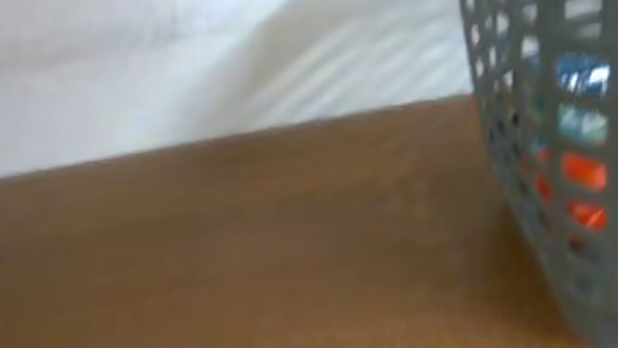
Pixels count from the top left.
**Question:** Check whether the distance from the camera to the spot at pixel (413,26) is below 45 centimetres.
**Answer:** No

**Question:** Would you say the spot at pixel (30,197) or the spot at pixel (268,340) is farther from the camera? Reply in plain English.
**Answer:** The spot at pixel (30,197).

**Question:** Note to self: check how much farther the spot at pixel (324,140) is from the camera than the spot at pixel (80,242). Reply in plain English.
**Answer:** Estimated 8.4 centimetres.

**Question:** Could you estimate how far the spot at pixel (164,185) is from the camera? Reply in plain English.
**Answer:** Close to 56.6 centimetres.

**Question:** Distance of the spot at pixel (286,326) from the lens? Reply in plain English.
**Answer:** Estimated at 35.8 centimetres.

**Question:** How far apart are the spot at pixel (268,340) and the spot at pixel (30,197) in real space, point to point? Reply in plain English.
**Answer:** Roughly 37.8 centimetres.

